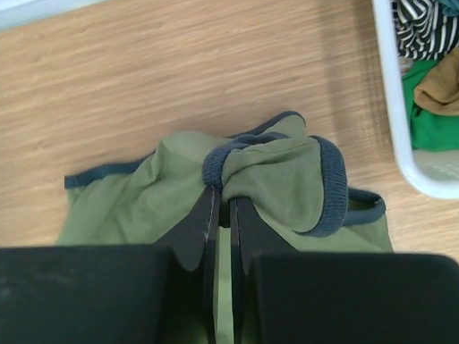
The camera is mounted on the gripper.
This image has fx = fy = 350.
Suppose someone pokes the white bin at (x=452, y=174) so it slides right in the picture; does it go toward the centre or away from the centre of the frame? away from the centre
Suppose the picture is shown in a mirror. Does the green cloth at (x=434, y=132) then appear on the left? yes
